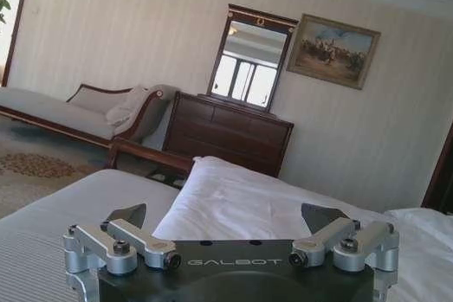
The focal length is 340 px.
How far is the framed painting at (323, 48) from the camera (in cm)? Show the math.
Physical span ≈ 79.7 cm
Edge pixels: (295, 41), (371, 61)
Apparent span = √((371 − 295)² + (61 − 41)²) = 79 px
Depth = focal length × physical span ÷ apparent span = 340 × 79.7 ÷ 79 = 343.0 cm
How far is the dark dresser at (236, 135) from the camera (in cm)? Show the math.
Physical span ≈ 114.7 cm
Edge pixels: (169, 119), (285, 148)
Apparent span = √((285 − 169)² + (148 − 119)²) = 120 px
Depth = focal length × physical span ÷ apparent span = 340 × 114.7 ÷ 120 = 325.0 cm
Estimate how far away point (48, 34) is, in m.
3.905
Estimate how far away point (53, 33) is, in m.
3.896
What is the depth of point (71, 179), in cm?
268.6
